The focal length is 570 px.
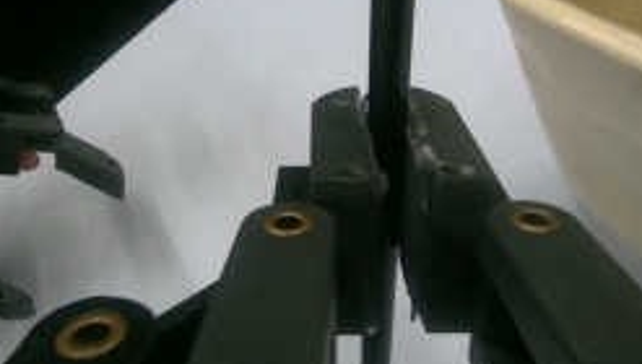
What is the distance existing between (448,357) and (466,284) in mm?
135

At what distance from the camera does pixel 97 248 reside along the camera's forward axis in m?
0.352

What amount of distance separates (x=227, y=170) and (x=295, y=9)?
13.3cm

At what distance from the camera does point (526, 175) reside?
23.0 centimetres

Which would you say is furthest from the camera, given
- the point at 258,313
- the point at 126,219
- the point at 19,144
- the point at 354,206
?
the point at 126,219

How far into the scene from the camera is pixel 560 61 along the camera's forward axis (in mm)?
132

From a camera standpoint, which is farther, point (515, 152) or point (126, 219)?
point (126, 219)

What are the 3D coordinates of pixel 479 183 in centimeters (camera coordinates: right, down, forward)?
(2.2, 0.0, 7.9)

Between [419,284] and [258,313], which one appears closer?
[258,313]

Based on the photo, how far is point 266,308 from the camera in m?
0.060

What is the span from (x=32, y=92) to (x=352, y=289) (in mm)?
259

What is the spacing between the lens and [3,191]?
1.492 ft

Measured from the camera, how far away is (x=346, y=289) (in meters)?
0.085

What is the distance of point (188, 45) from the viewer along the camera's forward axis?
436 millimetres

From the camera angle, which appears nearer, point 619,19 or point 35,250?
point 619,19

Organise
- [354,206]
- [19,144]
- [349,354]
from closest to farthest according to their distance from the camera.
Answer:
[354,206], [349,354], [19,144]

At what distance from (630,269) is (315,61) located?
21.6 cm

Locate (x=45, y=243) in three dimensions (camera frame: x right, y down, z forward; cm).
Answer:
(-18.4, 4.1, 38.5)

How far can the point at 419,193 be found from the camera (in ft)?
0.282

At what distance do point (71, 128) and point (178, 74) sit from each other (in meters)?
0.106

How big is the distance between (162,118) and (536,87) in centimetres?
29.5

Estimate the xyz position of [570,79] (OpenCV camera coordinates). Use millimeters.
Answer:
(61, -25, 134)

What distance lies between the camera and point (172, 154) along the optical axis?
14.42 inches
